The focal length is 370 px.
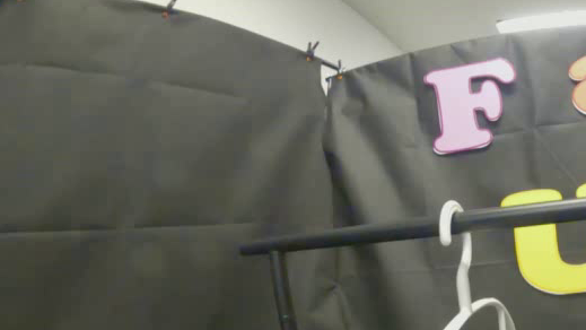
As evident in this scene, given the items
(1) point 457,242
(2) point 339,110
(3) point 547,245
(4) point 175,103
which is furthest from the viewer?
(2) point 339,110

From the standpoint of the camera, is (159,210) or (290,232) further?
(290,232)

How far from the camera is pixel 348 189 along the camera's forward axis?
1.118m

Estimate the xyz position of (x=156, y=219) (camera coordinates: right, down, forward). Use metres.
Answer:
(-0.329, 0.119, 0.798)

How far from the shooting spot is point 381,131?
1.145 metres

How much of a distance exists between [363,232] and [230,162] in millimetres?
753

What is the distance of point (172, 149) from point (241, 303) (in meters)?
0.464

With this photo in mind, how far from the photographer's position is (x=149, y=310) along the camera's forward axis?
673mm

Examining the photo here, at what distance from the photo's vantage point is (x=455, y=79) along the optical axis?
1056 millimetres

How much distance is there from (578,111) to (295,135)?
2.896 feet

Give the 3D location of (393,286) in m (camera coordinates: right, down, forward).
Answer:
(0.257, 0.368, 0.883)

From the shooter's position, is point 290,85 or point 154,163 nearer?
point 154,163

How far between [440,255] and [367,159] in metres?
0.430

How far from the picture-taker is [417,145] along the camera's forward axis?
1.047 m

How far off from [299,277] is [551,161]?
0.778 m

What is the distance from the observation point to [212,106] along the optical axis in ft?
3.544

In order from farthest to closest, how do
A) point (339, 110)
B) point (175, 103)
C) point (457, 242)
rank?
point (339, 110) → point (175, 103) → point (457, 242)

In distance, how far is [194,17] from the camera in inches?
49.01

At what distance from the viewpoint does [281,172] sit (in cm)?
108.7

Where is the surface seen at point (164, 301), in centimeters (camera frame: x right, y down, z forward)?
(-30.5, 29.6, 70.3)

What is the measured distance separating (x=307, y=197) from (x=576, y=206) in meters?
0.921

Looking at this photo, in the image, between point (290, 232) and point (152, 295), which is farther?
point (290, 232)

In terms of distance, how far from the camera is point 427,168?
3.275 ft
